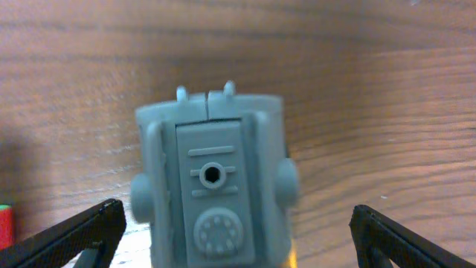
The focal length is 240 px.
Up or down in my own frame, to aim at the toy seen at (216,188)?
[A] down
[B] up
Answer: [B]
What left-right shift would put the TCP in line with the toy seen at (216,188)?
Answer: 5 mm to the left.
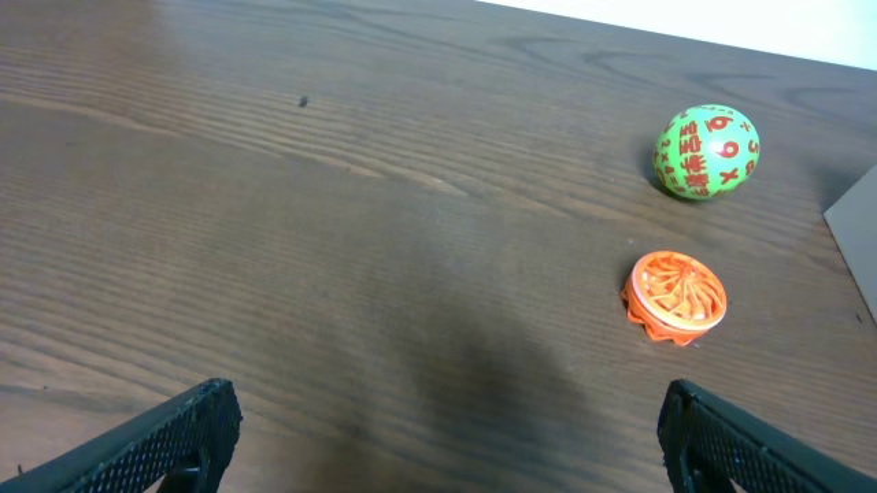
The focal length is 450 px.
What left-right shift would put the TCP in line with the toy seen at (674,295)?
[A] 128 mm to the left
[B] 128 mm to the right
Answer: [B]
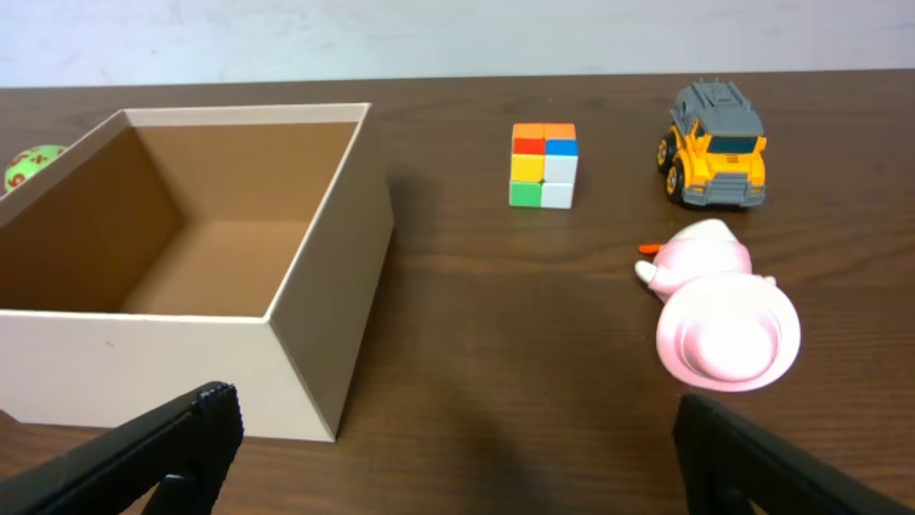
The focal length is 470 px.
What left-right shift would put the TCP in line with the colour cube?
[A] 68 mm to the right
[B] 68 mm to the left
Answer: [A]
